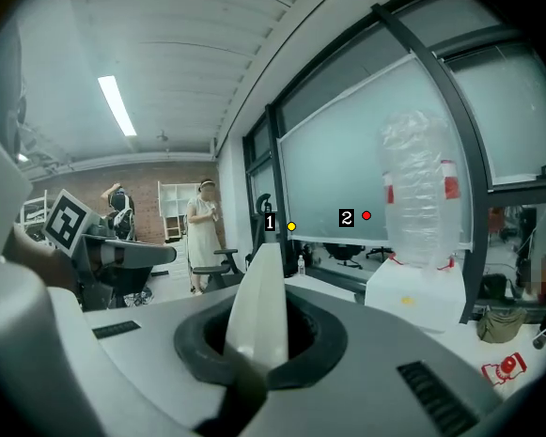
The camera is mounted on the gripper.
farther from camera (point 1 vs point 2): Point 1.
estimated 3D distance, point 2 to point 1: 88.4 cm.
